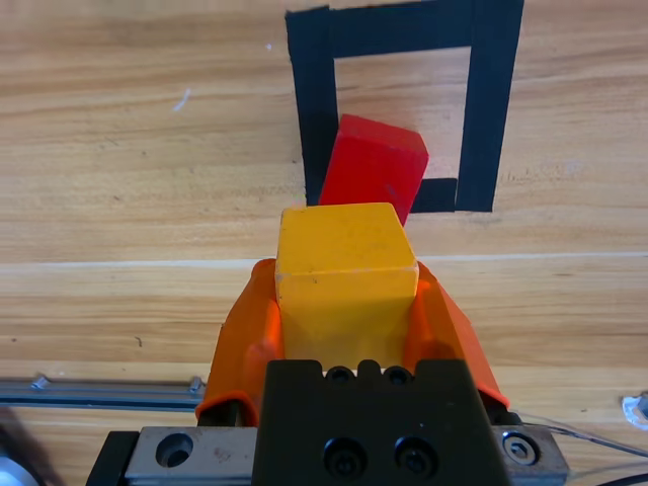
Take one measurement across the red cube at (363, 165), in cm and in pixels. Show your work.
Actual span ~ 4.1 cm
Endpoints: (330, 157), (421, 181)
Span in pixels = sqrt((421 - 330)**2 + (181 - 157)**2) = 94 px
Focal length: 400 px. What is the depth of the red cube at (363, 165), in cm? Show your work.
Distance = focal length * actual span / span in pixels = 400 * 4.1 / 94 = 17.4 cm
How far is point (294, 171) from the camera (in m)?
0.215
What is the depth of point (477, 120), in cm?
19.3
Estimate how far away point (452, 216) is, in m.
0.220
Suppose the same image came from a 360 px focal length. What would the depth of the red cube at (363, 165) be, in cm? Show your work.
Distance = focal length * actual span / span in pixels = 360 * 4.1 / 94 = 15.7 cm
